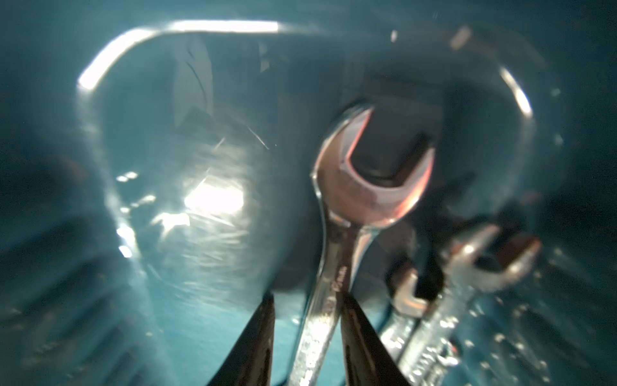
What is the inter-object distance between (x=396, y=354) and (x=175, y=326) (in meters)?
0.103

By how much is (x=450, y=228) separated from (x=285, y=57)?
0.237ft

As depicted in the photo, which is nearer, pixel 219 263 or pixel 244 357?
pixel 244 357

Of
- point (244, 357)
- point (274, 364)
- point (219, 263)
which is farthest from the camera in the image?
point (274, 364)

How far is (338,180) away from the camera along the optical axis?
6.6 cm

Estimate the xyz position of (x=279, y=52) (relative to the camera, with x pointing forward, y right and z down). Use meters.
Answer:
(0.057, -0.007, -0.034)

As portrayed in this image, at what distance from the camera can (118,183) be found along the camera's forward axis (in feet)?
0.231

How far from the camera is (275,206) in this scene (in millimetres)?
74

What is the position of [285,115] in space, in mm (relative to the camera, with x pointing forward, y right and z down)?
(62, -6, -20)

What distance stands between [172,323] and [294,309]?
57 millimetres

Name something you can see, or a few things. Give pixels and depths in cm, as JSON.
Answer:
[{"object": "wrench", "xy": [367, 187], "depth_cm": 6.6}]

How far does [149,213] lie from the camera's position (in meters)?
0.077

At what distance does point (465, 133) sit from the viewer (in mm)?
62

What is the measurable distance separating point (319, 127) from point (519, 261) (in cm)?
7.3

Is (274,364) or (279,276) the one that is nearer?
(279,276)

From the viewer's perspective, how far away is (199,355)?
109 millimetres

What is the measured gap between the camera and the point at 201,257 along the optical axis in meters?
0.085

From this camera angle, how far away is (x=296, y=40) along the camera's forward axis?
56 millimetres
